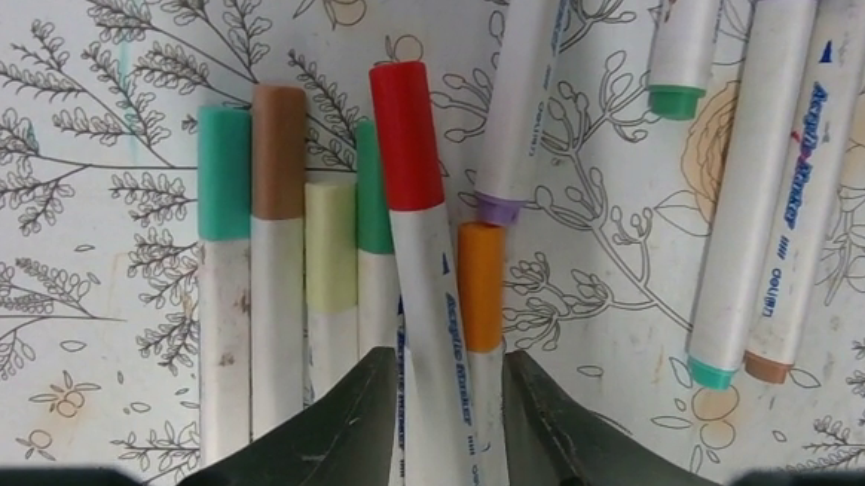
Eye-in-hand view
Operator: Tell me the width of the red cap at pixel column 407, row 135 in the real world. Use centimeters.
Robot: about 1.2 cm
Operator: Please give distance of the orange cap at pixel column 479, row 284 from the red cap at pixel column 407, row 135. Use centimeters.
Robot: about 4.0 cm
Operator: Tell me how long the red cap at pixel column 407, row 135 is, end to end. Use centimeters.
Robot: about 3.0 cm
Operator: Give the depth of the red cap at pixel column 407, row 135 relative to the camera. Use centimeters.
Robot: about 13.4 cm
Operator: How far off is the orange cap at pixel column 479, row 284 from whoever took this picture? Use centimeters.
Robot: about 15.3 cm
